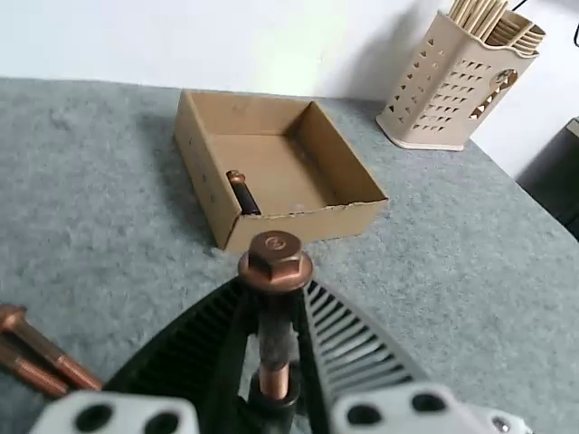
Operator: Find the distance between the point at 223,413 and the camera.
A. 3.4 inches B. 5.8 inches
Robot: A
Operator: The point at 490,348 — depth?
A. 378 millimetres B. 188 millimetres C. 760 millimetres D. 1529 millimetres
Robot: A
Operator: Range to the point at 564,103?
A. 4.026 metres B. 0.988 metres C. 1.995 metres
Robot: B
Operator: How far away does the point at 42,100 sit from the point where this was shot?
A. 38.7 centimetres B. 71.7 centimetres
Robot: A
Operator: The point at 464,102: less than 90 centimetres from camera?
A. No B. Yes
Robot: B
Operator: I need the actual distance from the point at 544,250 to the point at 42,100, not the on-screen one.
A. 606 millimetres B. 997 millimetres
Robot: A
